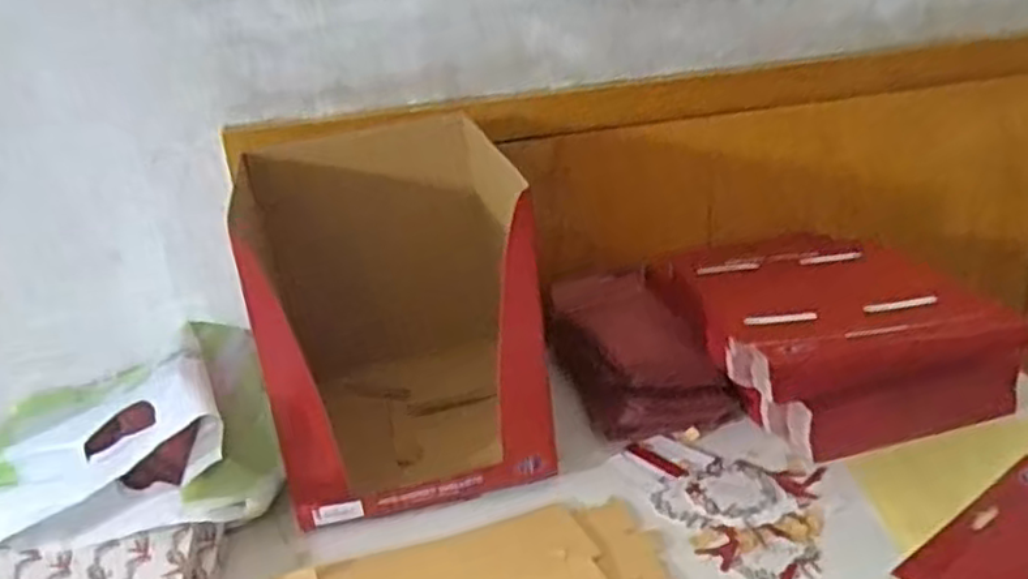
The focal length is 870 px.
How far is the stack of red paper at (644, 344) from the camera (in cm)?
80.6
